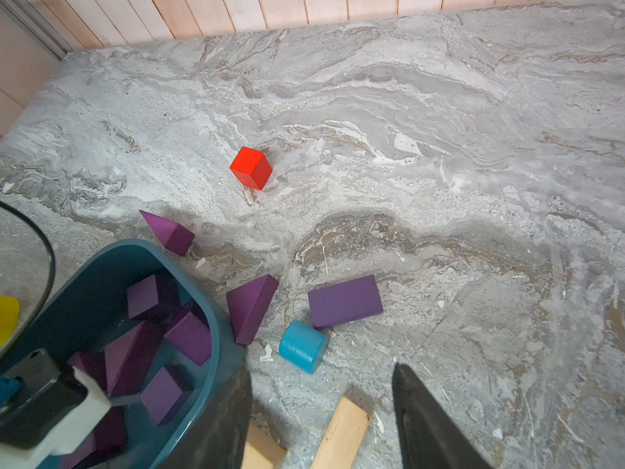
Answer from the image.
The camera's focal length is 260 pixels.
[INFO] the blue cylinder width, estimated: 35 mm
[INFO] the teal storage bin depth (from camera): 193 mm
